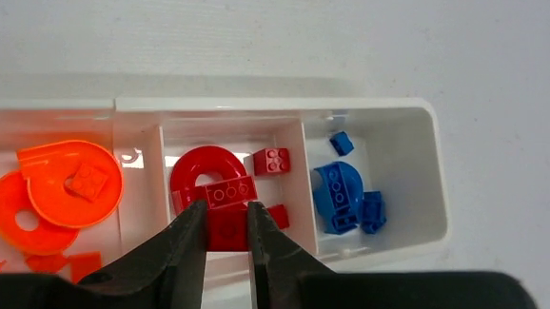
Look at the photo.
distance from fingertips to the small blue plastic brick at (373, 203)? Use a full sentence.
Distance from the claw tips to the small blue plastic brick at (373, 203) is estimated at 15.8 cm.

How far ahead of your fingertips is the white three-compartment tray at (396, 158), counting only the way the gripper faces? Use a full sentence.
Projected onto the approach axis, the distance from the fingertips to the white three-compartment tray at (396, 158) comes to 9.2 cm.

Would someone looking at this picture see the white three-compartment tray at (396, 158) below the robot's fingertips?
No.

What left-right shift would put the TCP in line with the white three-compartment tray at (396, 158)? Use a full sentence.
The off-center distance of the white three-compartment tray at (396, 158) from the gripper centerline is 11.3 cm to the right.

